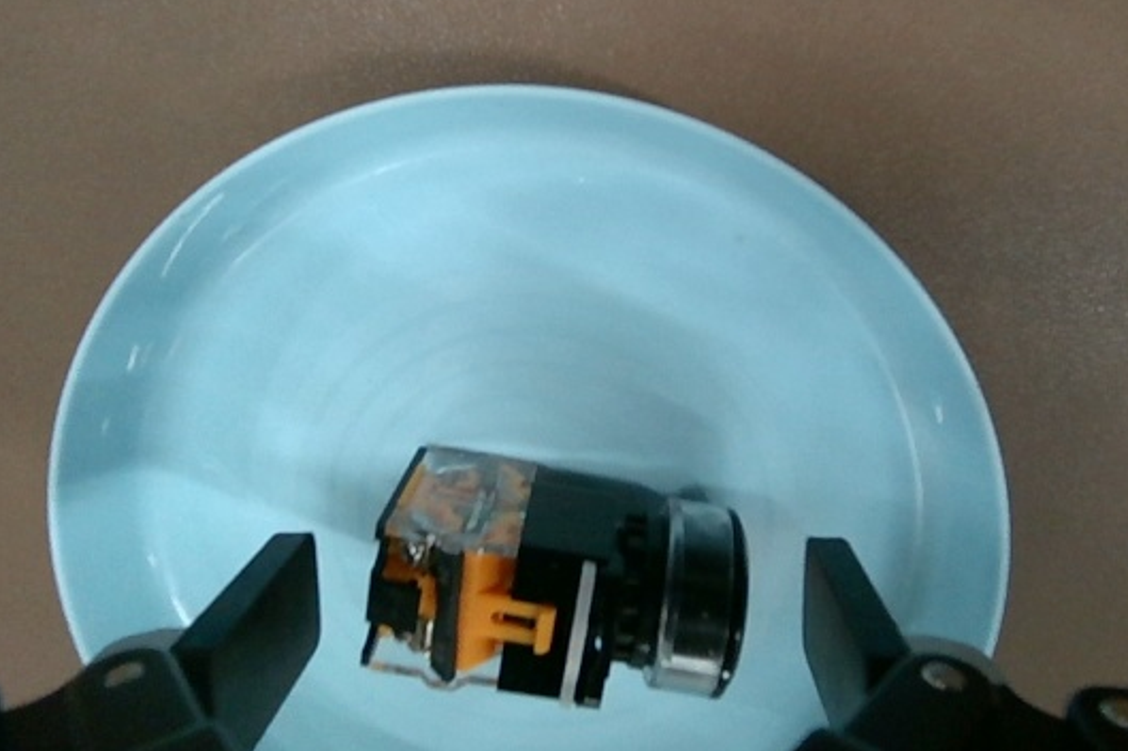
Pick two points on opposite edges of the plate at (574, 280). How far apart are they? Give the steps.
Physical size ≈ 17.4 cm
Edges: (56, 428), (990, 428)
Size in pixels = 990 - 56 = 934 px
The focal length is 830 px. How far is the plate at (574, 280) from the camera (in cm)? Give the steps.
Depth = focal length · physical size / size in pixels = 830 · 17.4 / 934 = 15.5 cm
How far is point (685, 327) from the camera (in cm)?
16.3
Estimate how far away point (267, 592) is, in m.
0.130
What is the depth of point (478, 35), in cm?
15.5
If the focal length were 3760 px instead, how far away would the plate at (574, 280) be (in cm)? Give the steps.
Depth = focal length · physical size / size in pixels = 3760 · 17.4 / 934 = 70.0 cm
